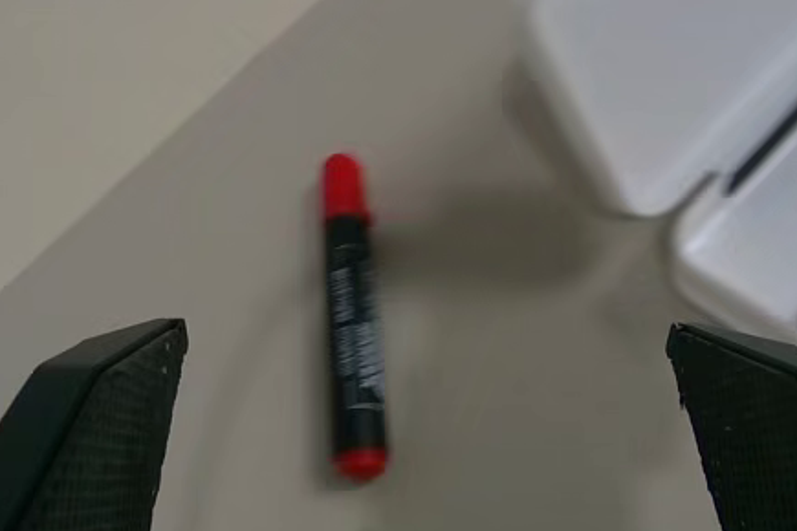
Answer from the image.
How much jaw opening does the red marker require? Reply in plain English.
The width across the red marker works out to 1.8cm.
